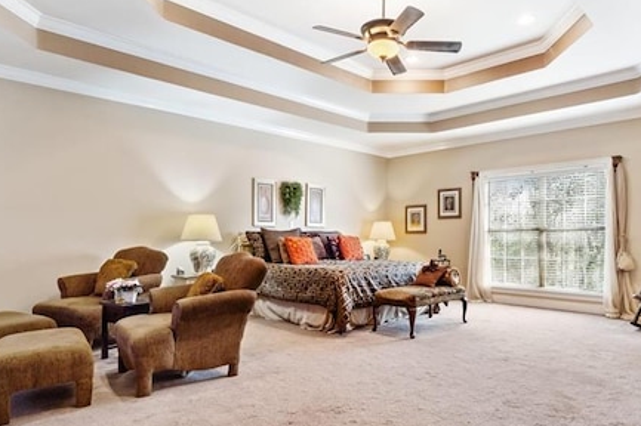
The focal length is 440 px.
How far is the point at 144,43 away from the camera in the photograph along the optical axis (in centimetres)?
473

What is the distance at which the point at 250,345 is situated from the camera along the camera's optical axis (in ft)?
14.5

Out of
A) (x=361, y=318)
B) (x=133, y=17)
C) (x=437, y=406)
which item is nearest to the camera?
(x=437, y=406)

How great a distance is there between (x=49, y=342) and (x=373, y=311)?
10.4 feet

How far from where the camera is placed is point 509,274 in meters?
6.97

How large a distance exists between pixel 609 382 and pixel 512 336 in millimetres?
1534

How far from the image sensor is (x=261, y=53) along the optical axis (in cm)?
482

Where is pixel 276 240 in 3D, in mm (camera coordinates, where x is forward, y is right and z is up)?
(6190, -590, -388)

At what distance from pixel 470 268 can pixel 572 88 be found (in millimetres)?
3202

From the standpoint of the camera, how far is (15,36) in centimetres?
407

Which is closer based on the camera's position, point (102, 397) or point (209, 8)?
point (102, 397)

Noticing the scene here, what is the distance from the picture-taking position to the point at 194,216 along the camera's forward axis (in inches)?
225

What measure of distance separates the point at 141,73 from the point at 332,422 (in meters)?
4.11

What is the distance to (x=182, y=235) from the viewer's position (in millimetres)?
5727

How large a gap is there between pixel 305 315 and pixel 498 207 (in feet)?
12.8

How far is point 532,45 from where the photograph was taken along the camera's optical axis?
4922 mm

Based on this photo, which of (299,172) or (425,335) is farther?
(299,172)

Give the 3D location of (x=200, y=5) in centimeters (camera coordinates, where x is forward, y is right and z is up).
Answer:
(429, -108, 191)

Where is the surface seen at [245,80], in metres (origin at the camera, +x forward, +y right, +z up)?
(5.77, -0.92, 1.66)

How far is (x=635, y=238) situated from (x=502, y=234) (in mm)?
1942

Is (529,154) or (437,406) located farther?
(529,154)

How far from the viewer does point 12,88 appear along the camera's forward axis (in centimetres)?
484

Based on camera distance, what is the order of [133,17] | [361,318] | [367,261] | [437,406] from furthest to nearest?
[367,261], [361,318], [133,17], [437,406]
